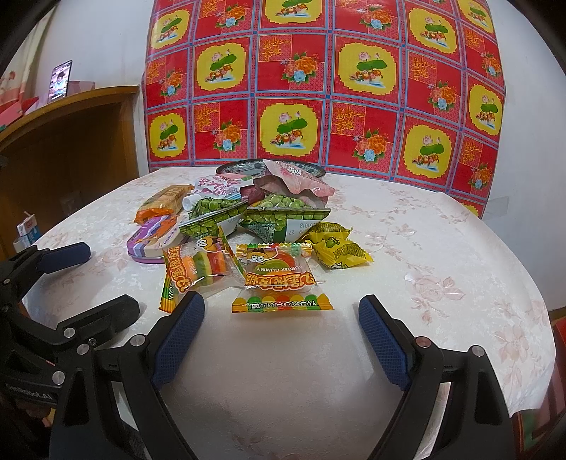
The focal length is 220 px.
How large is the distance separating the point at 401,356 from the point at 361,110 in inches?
16.18

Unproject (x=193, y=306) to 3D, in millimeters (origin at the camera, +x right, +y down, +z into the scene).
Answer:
(-45, 34, 98)

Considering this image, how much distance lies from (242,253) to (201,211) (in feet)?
0.182

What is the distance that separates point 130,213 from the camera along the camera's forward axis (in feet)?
0.737

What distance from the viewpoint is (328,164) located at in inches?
16.14

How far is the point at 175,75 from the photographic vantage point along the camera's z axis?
0.345 m

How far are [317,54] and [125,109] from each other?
1.537 ft

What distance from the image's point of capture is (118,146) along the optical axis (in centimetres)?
41.0

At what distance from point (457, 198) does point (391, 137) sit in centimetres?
21.9

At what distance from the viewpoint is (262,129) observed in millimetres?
396

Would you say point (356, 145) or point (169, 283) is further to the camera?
point (356, 145)

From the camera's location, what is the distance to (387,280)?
14.2 centimetres

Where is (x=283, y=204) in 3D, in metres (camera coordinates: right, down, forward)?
(0.000, -0.023, 0.151)

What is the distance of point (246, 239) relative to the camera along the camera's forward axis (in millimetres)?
181

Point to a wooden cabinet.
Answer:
(70, 148)

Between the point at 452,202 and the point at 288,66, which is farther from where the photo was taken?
the point at 288,66

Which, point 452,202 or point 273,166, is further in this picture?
point 452,202

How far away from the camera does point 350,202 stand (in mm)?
272
